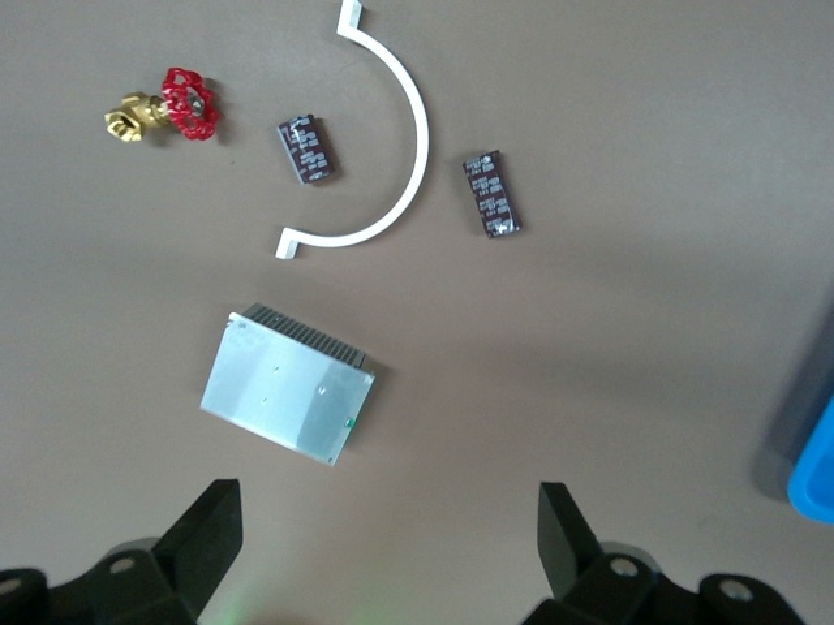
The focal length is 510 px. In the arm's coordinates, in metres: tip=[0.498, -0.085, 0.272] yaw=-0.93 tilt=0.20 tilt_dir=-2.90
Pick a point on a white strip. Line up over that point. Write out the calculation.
White strip: at (418, 107)
Where the gripper would land: (434, 301)
Error right in the picture: about -0.007 m
Error up in the picture: about 0.153 m
Picture right, in the arm's axes = (cos(yaw), sin(yaw)) = (cos(-0.93), sin(-0.93)) = (0.598, -0.802)
Picture up, in the arm's axes = (-sin(yaw), cos(yaw)) = (0.802, 0.598)
Move = error right * picture right + error up * picture up = -0.007 * (0.598, -0.802) + 0.153 * (0.802, 0.598) = (0.119, 0.097) m
Target = tip + move = (0.498, -0.085) + (0.119, 0.097) = (0.617, 0.012) m
Length of the move = sqrt(0.119^2 + 0.097^2) = 0.154 m
Lined up before the move (within 0.02 m)? 0.154 >= 0.02, so no
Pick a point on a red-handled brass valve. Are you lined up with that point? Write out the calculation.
Red-handled brass valve: at (184, 104)
Where the gripper would land: (434, 301)
Error right in the picture: about -0.174 m
Error up in the picture: about 0.158 m
Picture right, in the arm's axes = (cos(yaw), sin(yaw)) = (cos(-0.93), sin(-0.93)) = (0.598, -0.802)
Picture up, in the arm's axes = (-sin(yaw), cos(yaw)) = (0.802, 0.598)
Move = error right * picture right + error up * picture up = -0.174 * (0.598, -0.802) + 0.158 * (0.802, 0.598) = (0.023, 0.234) m
Target = tip + move = (0.498, -0.085) + (0.023, 0.234) = (0.521, 0.149) m
Length of the move = sqrt(0.023^2 + 0.234^2) = 0.235 m
Lined up (within 0.02 m)? 0.235 >= 0.02, so no
